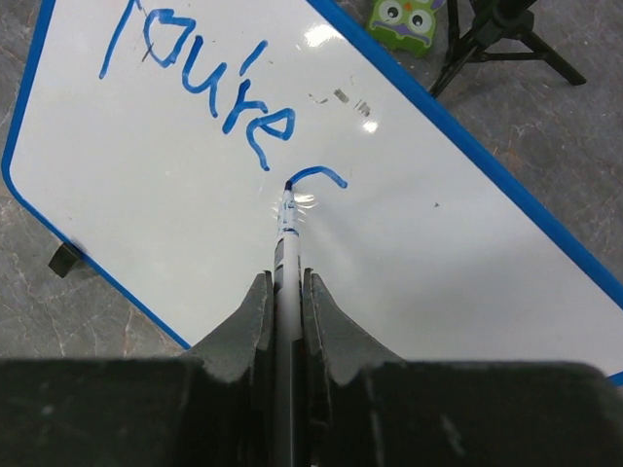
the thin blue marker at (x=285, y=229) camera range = 149 mm
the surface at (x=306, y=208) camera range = 191 mm
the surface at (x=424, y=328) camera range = 202 mm
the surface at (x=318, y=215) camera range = 191 mm
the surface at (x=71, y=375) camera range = 33 mm
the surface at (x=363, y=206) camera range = 182 mm
